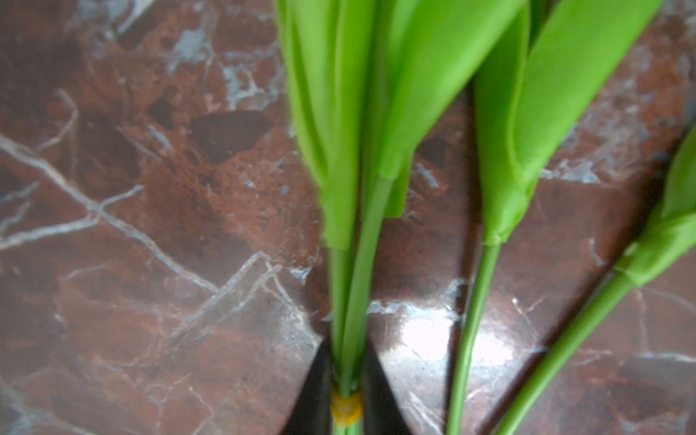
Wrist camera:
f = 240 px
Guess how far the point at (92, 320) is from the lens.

The camera is 0.102 m from the point at (92, 320).

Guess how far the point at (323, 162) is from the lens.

The camera is 0.075 m from the point at (323, 162).

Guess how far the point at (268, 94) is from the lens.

The camera is 0.076 m from the point at (268, 94).

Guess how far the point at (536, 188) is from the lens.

The camera is 0.077 m from the point at (536, 188).

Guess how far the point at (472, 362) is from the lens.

The camera is 0.094 m from the point at (472, 362).

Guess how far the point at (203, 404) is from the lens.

The camera is 0.109 m from the point at (203, 404).

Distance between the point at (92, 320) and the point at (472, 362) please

Roughly 0.156 m.

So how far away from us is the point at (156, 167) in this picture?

Close to 0.084 m.

